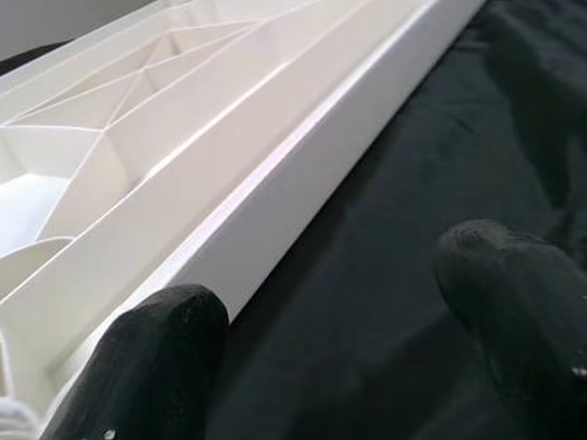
Q1. quick check: the spot at pixel (225, 251) or the spot at pixel (514, 113) closer to cam?
A1. spot at pixel (225, 251)

Q2. Depth of the spot at pixel (388, 214) from the viewer, in cm?
A2. 20.3

Q3. How far off is the spot at pixel (378, 275) from whoever took this picture, in cm?
A3. 17.6

Q4. Please tell me whether the spot at pixel (586, 156) or the spot at pixel (413, 439) is farther from the camera.
A4. spot at pixel (586, 156)

Q5. In this photo, does the spot at pixel (277, 222) lie less than 30 cm from the point the shot was taken from? Answer yes or no.
A5. Yes.

Q6. Give me the direct distance from the spot at pixel (514, 113) to the spot at pixel (277, 222). (in cm)
A6. 13.6

Q7. Kindly provide the distance between the spot at pixel (388, 214) and the spot at pixel (378, 275). (in cm)
A7. 3.5

